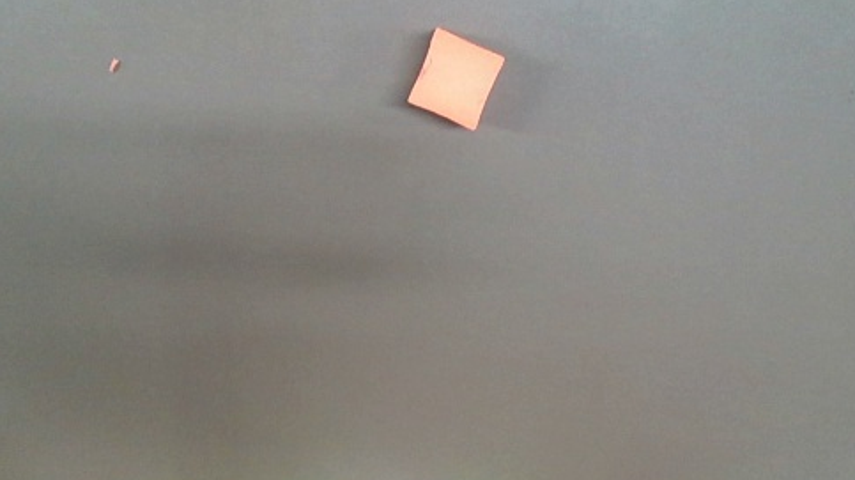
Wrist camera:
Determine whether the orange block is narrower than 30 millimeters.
No.
